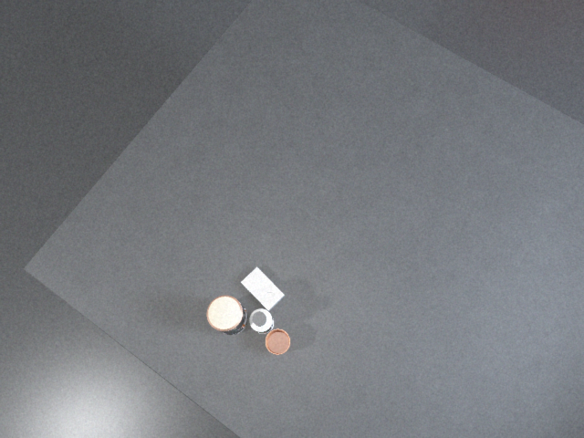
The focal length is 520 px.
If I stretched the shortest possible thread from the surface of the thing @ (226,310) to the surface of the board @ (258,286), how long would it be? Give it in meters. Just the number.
0.033

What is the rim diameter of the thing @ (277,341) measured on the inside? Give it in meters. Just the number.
0.051

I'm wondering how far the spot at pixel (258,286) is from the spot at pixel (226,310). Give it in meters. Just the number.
0.128

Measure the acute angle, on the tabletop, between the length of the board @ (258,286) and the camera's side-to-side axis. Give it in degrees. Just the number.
46

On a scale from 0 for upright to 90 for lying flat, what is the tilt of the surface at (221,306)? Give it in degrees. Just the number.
90

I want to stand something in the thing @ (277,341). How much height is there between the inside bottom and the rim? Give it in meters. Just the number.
0.033

